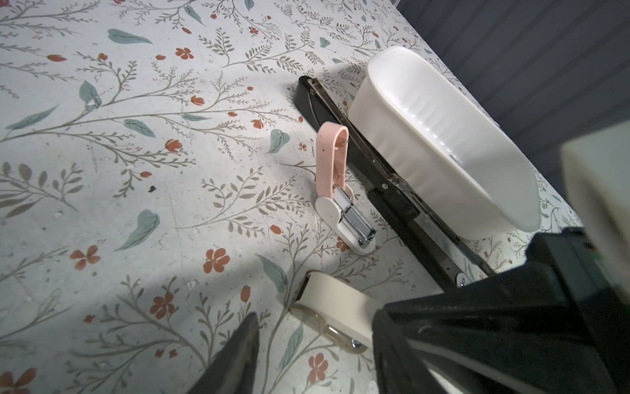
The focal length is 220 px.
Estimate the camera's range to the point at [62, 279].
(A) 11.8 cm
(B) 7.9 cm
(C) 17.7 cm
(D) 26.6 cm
(A) 11.8 cm
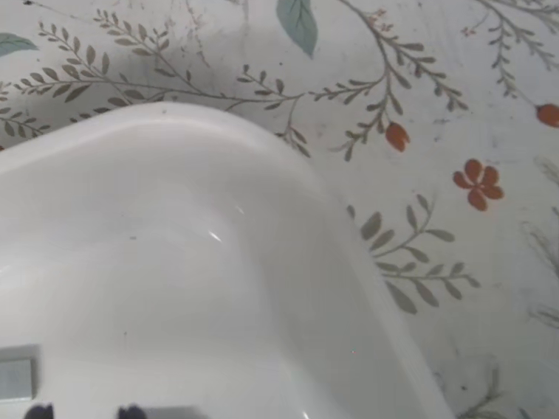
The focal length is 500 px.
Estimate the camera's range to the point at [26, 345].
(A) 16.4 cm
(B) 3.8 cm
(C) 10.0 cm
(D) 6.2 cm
(A) 16.4 cm
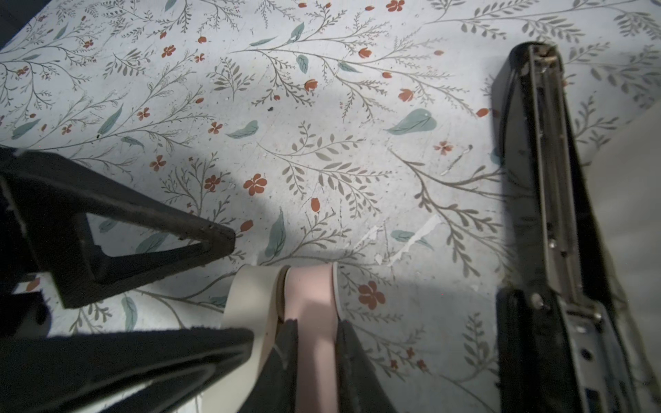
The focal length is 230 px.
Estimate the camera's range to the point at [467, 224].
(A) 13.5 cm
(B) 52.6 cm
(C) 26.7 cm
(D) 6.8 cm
(A) 13.5 cm
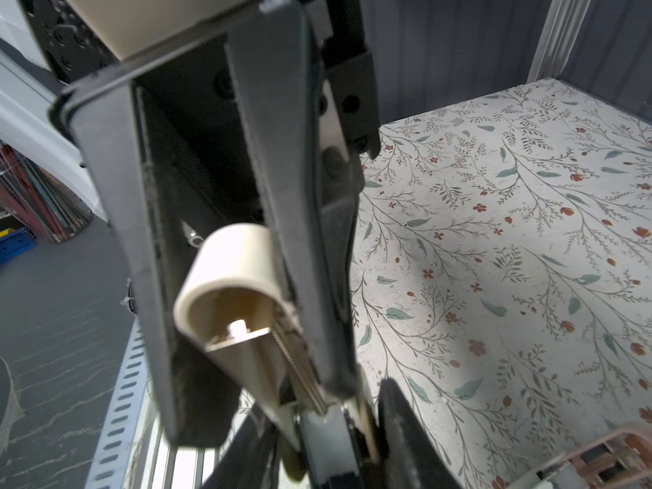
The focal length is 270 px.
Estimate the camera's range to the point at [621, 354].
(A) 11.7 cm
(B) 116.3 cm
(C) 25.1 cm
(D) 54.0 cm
(C) 25.1 cm
